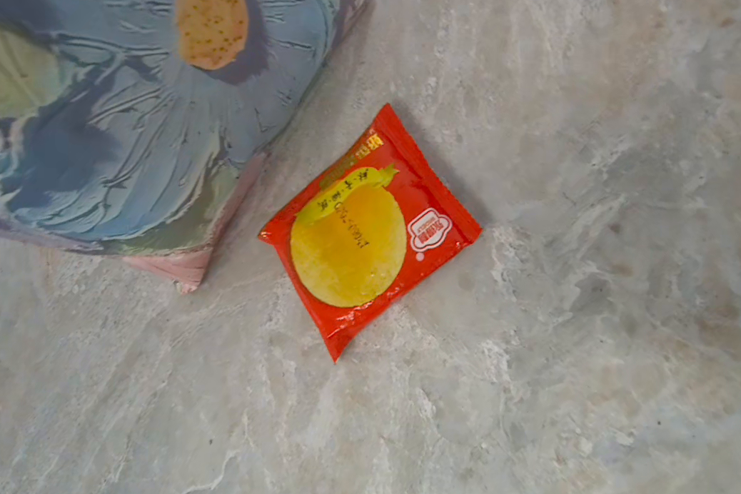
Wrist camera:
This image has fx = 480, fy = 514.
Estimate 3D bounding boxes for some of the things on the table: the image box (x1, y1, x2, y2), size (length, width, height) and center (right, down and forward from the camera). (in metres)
red snack packet: [259, 105, 482, 361], [0.092, 0.079, 0.024], [-0.003, -0.007, 0.250] m

